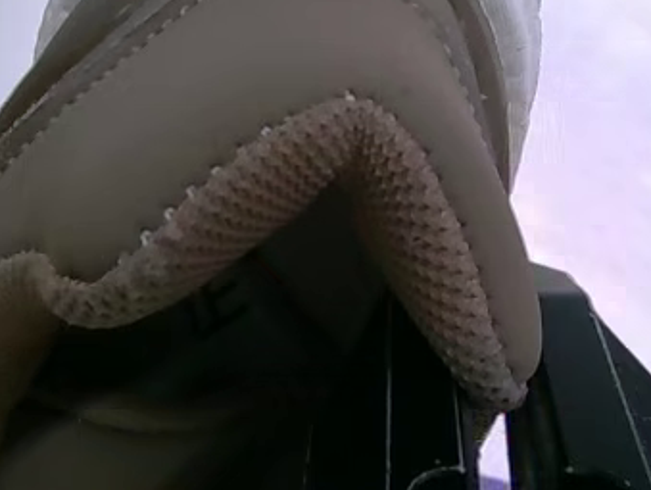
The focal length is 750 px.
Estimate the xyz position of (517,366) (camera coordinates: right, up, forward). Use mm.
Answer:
(18, -11, 67)

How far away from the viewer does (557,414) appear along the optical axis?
6.4 centimetres

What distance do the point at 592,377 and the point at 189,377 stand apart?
1.94 inches

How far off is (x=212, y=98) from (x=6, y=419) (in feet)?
0.157

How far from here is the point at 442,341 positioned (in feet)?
0.221

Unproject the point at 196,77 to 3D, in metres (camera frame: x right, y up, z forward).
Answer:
(-0.011, 0.014, 0.065)

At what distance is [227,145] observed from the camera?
0.061 meters

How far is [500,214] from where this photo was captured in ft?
0.217

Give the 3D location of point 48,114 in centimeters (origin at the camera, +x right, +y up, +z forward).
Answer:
(-2.7, 1.3, 7.4)

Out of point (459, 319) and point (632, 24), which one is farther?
point (632, 24)

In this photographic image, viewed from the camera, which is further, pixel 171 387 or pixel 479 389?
pixel 171 387

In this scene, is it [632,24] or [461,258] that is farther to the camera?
[632,24]

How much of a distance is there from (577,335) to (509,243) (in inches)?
0.51

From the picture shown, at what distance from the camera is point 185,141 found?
0.063 m

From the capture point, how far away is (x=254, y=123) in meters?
0.061

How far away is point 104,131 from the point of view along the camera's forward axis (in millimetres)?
67

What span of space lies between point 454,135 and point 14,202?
0.042 meters

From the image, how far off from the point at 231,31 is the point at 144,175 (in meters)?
0.015

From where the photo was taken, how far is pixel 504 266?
66 mm

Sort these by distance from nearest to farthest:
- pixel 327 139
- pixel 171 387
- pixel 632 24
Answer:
pixel 327 139 → pixel 171 387 → pixel 632 24

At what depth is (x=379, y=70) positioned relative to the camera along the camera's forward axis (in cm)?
6.2

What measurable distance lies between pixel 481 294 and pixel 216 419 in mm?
45

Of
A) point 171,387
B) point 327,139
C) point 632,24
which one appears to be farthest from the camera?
point 632,24
